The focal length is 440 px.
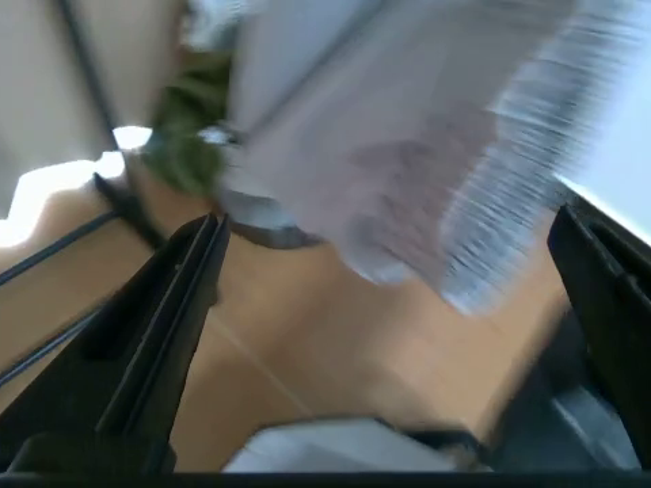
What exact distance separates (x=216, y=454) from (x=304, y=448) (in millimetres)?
293

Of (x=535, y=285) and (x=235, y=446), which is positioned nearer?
(x=235, y=446)

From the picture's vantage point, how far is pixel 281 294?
35.26 inches

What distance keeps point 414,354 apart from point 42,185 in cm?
81.2

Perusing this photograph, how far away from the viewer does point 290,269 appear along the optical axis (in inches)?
36.36

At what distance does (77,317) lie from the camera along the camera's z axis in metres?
0.81

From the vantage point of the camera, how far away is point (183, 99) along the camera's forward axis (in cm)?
49.0

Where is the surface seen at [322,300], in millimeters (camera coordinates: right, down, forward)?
(-9, 112, 904)

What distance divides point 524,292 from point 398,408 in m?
0.41

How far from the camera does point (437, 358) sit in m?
0.89

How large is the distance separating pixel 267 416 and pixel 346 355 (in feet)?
0.59

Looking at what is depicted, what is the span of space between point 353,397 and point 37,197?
72.9 cm

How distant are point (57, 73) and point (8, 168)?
0.21m

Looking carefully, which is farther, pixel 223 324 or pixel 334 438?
pixel 223 324

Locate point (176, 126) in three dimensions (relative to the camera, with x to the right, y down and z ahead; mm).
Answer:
(-162, -128, 494)

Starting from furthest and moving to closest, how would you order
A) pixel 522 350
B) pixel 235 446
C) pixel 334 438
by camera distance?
pixel 522 350 > pixel 235 446 > pixel 334 438

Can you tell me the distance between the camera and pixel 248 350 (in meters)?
0.83

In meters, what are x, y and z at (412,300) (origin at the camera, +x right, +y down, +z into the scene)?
(0.183, 0.118, 0.937)

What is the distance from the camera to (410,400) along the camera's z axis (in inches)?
33.12

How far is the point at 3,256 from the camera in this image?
84.5cm

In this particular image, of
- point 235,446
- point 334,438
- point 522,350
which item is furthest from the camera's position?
point 522,350

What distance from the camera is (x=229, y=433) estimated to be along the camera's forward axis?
2.511ft
